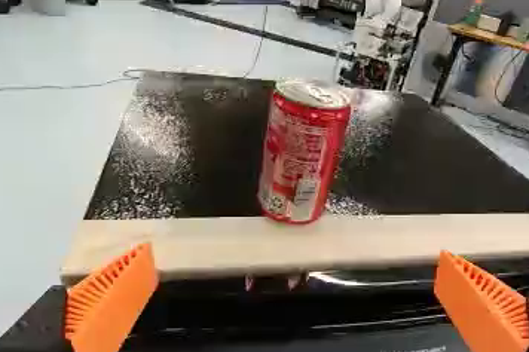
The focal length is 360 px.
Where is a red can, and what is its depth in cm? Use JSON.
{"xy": [305, 155], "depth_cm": 24.8}
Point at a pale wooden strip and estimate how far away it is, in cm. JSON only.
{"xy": [421, 238], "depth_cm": 30.1}
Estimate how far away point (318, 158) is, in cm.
25.0
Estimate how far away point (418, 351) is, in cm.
28.0
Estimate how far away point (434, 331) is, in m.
0.269
